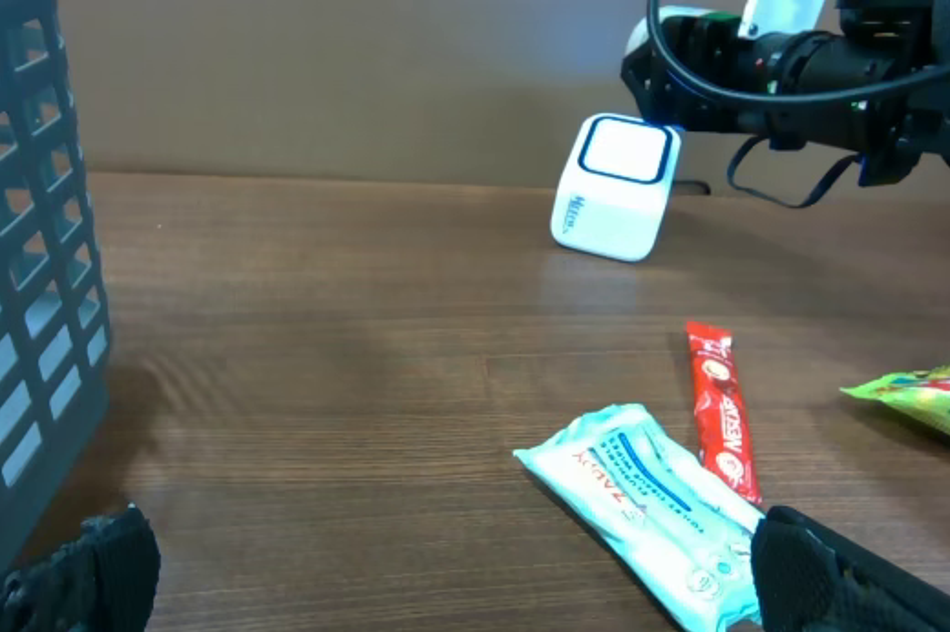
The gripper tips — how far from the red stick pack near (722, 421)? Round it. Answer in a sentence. The gap from the gripper tips to the red stick pack near (722, 421) is around 29 cm.
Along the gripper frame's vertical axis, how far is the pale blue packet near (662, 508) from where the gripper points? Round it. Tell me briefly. Shift 12 cm down.
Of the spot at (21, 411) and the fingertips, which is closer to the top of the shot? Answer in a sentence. The spot at (21, 411) is closer to the top edge than the fingertips.
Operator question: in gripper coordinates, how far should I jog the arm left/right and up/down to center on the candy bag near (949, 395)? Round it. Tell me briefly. The gripper should go 29 cm right and 11 cm down.
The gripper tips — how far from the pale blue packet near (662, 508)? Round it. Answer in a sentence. The gap from the gripper tips to the pale blue packet near (662, 508) is around 21 cm.
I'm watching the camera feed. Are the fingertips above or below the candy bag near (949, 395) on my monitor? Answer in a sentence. In the 2D image, the fingertips are below the candy bag near (949, 395).
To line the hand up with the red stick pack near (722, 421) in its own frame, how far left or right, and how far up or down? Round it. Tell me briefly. You'd move 15 cm right and 13 cm down.
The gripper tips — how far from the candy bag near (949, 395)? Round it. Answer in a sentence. The gap from the gripper tips to the candy bag near (949, 395) is around 38 cm.
